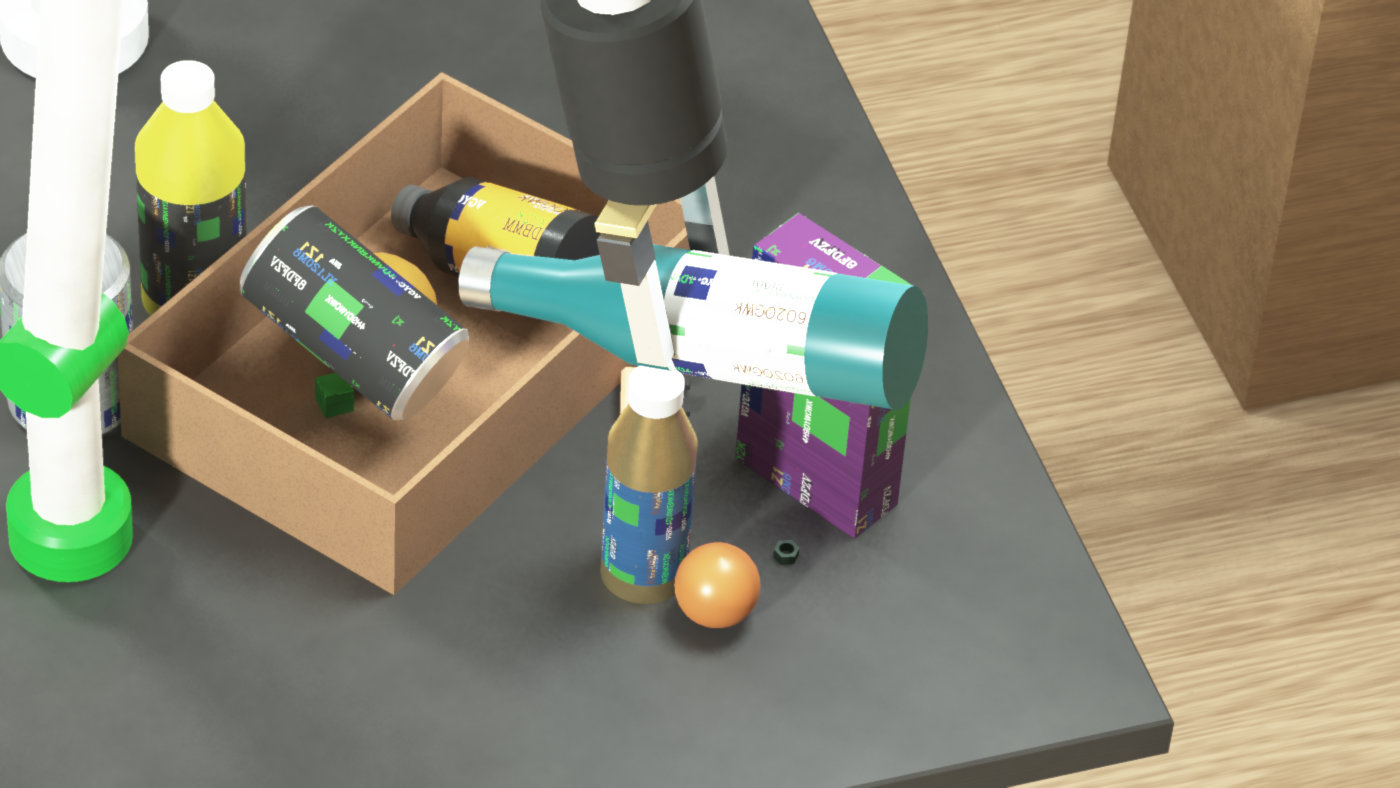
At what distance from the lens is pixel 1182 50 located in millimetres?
3619

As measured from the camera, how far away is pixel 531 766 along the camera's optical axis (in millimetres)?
2503

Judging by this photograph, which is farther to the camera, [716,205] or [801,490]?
[801,490]

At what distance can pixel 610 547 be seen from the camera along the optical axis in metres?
2.574

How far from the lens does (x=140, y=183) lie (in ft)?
8.736

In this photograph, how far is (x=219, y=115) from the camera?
2644 mm

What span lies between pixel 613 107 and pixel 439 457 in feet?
1.613

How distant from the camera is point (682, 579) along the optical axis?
2.559 metres

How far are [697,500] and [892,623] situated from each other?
142 millimetres

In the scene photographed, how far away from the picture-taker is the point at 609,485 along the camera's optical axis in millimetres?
2544

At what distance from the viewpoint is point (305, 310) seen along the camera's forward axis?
259.1 cm

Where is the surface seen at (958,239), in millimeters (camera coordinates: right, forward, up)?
(211, 3760, 126)

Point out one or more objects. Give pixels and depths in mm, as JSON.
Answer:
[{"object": "bottle", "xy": [187, 184], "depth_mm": 2641}, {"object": "ball", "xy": [717, 585], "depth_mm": 2548}]

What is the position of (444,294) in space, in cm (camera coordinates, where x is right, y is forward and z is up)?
(-15.3, 275.5, 6.0)

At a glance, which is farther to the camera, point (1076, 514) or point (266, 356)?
point (1076, 514)

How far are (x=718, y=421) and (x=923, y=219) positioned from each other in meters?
1.104

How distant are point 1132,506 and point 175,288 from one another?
108.1cm
